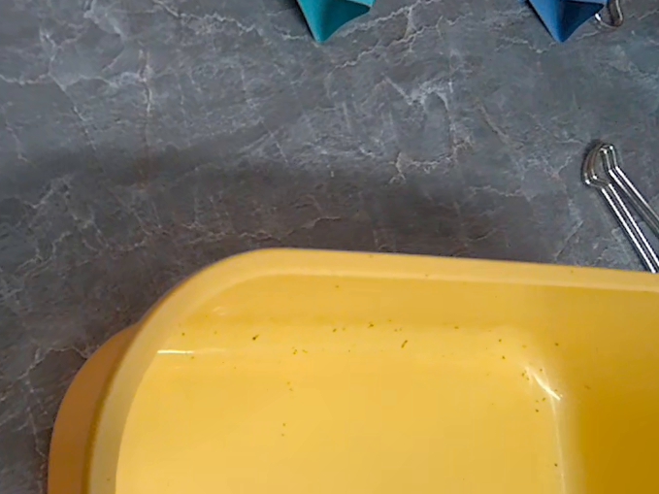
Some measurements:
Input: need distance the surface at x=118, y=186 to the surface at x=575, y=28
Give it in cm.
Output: 22.9 centimetres
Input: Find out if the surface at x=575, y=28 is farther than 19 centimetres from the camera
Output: yep
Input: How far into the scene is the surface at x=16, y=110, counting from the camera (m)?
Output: 0.178 metres
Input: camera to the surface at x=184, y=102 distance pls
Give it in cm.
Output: 21.7 centimetres
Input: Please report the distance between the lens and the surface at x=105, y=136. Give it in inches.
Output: 7.7 inches
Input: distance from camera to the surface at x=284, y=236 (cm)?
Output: 23.7 centimetres
